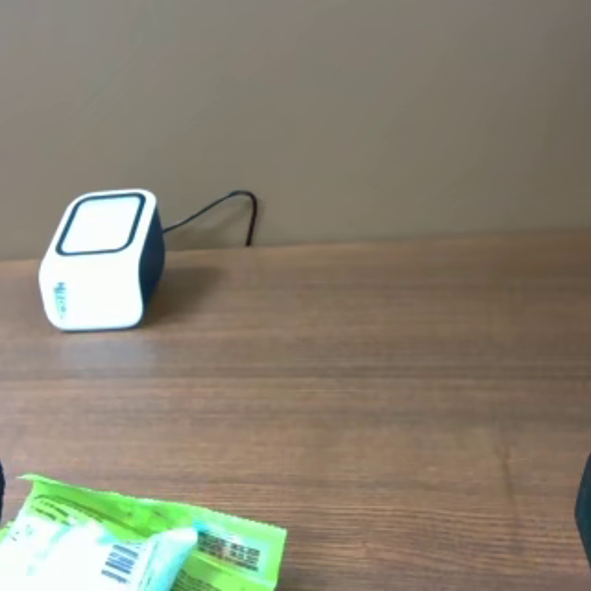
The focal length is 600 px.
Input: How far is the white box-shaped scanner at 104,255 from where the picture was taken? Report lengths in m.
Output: About 0.504 metres.
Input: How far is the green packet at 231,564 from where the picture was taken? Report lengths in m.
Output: About 0.265 metres.
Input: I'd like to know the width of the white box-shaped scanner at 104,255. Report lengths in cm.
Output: roughly 10.4 centimetres
